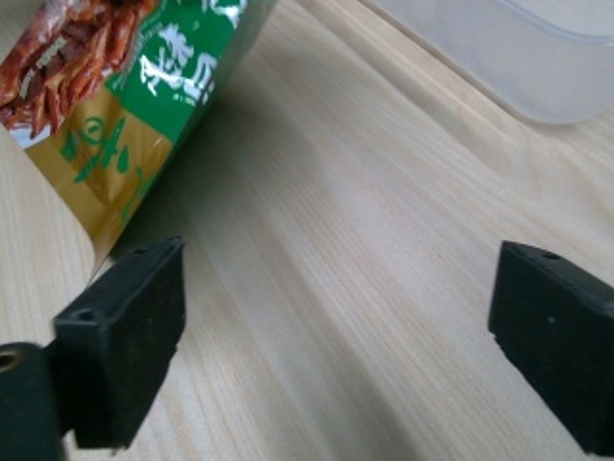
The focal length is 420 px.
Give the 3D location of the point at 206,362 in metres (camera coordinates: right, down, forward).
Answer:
(-0.038, 0.050, 0.156)

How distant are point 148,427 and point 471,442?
0.110 meters

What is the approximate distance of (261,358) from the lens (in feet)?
0.506

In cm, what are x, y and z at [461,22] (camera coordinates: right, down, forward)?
(7.0, -9.4, 18.9)

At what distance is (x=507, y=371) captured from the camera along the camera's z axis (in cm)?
14.2

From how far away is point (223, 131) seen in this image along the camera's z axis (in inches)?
8.50

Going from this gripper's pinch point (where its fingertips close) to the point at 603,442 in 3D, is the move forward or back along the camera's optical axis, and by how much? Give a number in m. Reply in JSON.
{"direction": "back", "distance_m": 0.046}

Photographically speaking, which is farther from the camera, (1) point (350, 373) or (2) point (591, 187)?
(2) point (591, 187)

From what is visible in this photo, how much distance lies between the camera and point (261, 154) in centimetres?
20.4

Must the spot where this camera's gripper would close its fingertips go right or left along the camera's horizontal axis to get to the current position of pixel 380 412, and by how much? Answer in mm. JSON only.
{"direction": "right", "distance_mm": 19}

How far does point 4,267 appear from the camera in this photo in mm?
190

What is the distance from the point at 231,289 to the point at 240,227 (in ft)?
0.096

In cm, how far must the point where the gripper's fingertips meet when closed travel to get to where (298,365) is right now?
5.7

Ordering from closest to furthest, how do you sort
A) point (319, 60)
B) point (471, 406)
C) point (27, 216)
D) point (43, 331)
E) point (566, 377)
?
point (566, 377) < point (471, 406) < point (43, 331) < point (27, 216) < point (319, 60)

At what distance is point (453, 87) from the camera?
8.27 inches

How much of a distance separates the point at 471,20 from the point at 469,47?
14 millimetres

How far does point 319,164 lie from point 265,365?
0.095 metres

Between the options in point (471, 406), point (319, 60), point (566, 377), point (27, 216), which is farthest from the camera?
point (319, 60)

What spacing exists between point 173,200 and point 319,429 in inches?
4.75

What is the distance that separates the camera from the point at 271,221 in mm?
184

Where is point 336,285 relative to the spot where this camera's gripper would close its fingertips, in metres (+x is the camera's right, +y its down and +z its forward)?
(0.006, 0.013, 0.052)

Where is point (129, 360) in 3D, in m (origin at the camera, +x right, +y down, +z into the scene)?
(-0.029, 0.021, 0.068)

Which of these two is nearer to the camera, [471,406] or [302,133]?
[471,406]

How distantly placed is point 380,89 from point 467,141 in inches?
2.09

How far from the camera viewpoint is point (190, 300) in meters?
0.170

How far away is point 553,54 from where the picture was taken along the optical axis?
0.515 feet

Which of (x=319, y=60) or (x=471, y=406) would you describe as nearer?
(x=471, y=406)
